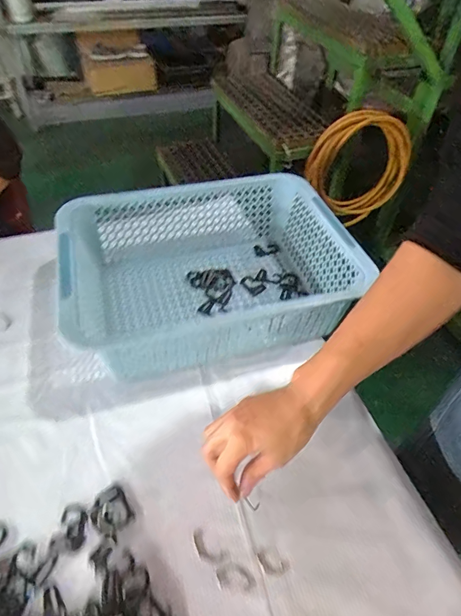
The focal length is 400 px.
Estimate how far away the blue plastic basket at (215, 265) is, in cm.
59.0
